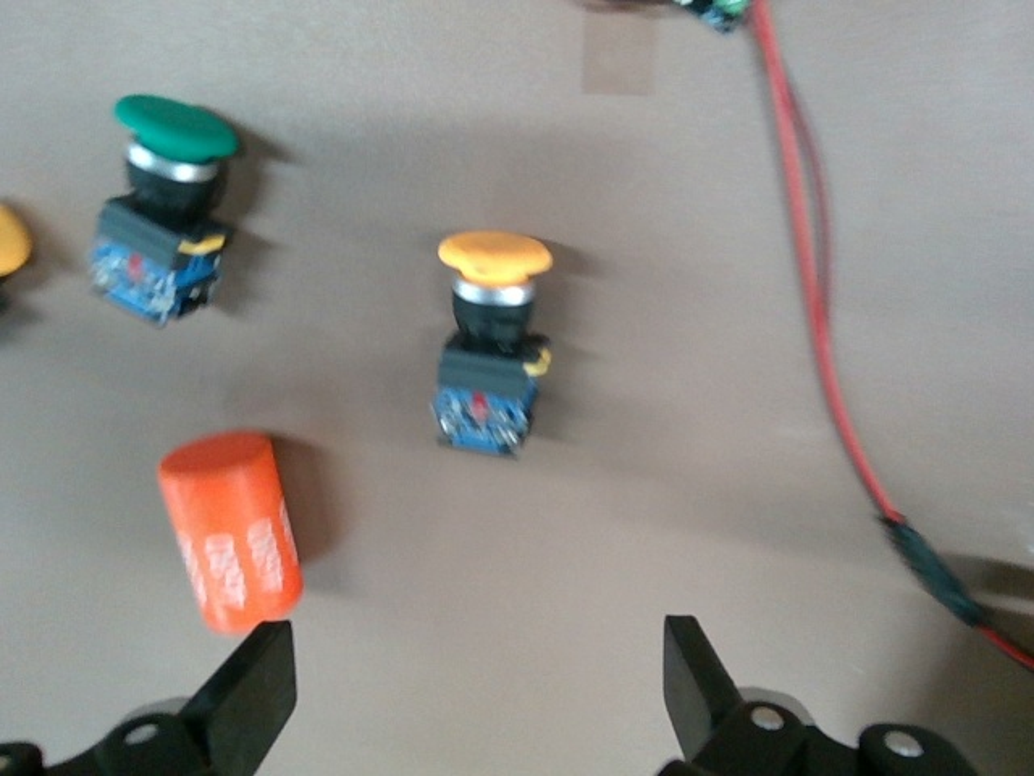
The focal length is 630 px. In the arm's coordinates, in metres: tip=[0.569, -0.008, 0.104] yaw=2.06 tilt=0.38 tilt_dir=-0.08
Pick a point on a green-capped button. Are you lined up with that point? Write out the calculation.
Green-capped button: pixel (181, 133)
Going straight down, the gripper lands at: (551, 441)
Error right in the image ≈ -0.128 m
Error up in the image ≈ 0.123 m
Image right, in the arm's axes = (cos(yaw), sin(yaw)) = (cos(2.06), sin(2.06)) = (-0.470, 0.883)
Image up, in the arm's axes = (-sin(yaw), cos(yaw)) = (-0.883, -0.470)
Move = error right · image right + error up · image up = -0.128 · (-0.470, 0.883) + 0.123 · (-0.883, -0.470) = (-0.048, -0.171) m
Goal = tip + move = (0.569, -0.008) + (-0.048, -0.171) = (0.521, -0.179) m
Length of the move = √((-0.048)² + (-0.171)²) = 0.178 m
Lined up (within 0.02 m)? 0.178 ≥ 0.02, so no
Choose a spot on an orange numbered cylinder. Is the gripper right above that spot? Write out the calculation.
Orange numbered cylinder: pixel (220, 480)
Going straight down, the gripper lands at: (551, 441)
Error right in the image ≈ -0.133 m
Error up in the image ≈ -0.011 m
Image right, in the arm's axes = (cos(yaw), sin(yaw)) = (cos(2.06), sin(2.06)) = (-0.470, 0.883)
Image up, in the arm's axes = (-sin(yaw), cos(yaw)) = (-0.883, -0.470)
Move = error right · image right + error up · image up = -0.133 · (-0.470, 0.883) + (-0.011) · (-0.883, -0.470) = (0.072, -0.112) m
Goal = tip + move = (0.569, -0.008) + (0.072, -0.112) = (0.641, -0.120) m
Length of the move = √(0.072² + (-0.112)²) = 0.133 m
Lined up (within 0.02 m)? 0.133 ≥ 0.02, so no
